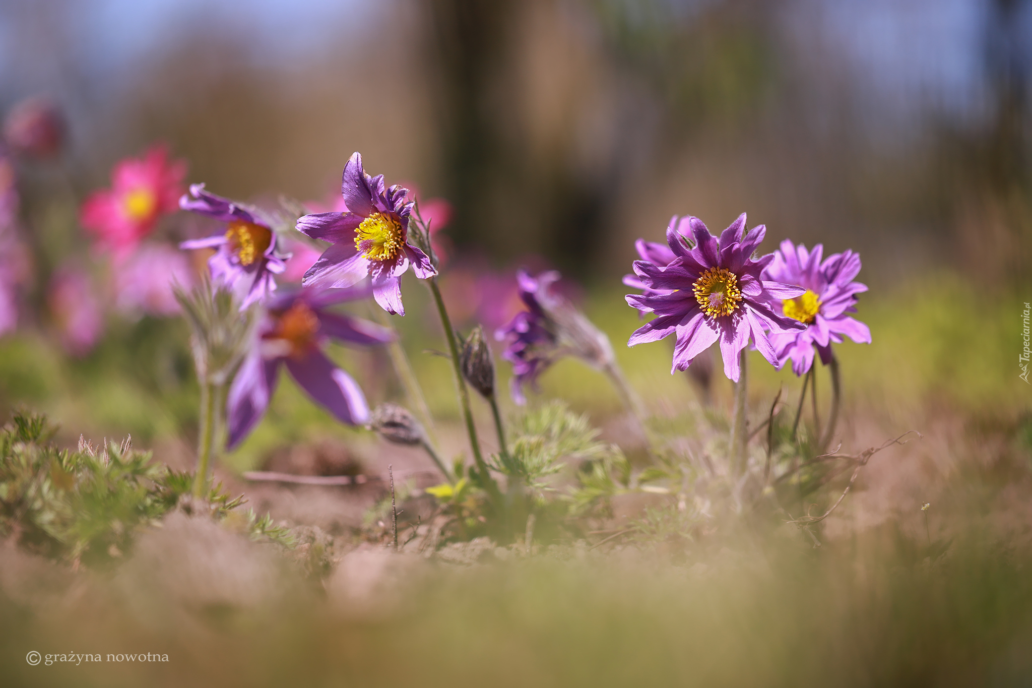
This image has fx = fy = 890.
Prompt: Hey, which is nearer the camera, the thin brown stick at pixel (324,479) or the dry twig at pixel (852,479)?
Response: Of the thin brown stick at pixel (324,479) and the dry twig at pixel (852,479), the camera is closer to the dry twig.

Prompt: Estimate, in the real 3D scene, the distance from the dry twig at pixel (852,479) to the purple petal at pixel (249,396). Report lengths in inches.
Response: The estimated distance from the purple petal at pixel (249,396) to the dry twig at pixel (852,479) is 7.9 inches.

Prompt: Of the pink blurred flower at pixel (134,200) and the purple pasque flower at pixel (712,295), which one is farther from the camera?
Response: Checking the purple pasque flower at pixel (712,295) against the pink blurred flower at pixel (134,200), the farther from the camera turns out to be the pink blurred flower.

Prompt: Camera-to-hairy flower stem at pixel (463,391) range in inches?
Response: The distance from the camera to the hairy flower stem at pixel (463,391) is 12.4 inches.

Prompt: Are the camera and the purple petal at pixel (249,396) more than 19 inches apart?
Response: No.

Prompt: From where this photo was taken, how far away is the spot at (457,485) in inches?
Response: The spot at (457,485) sits 12.4 inches from the camera.

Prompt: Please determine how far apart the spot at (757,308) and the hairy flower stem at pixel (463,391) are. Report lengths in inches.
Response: A string stretched from the spot at (757,308) to the hairy flower stem at pixel (463,391) would measure 4.1 inches.

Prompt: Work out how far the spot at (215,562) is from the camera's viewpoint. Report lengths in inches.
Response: The distance from the camera to the spot at (215,562) is 9.7 inches.

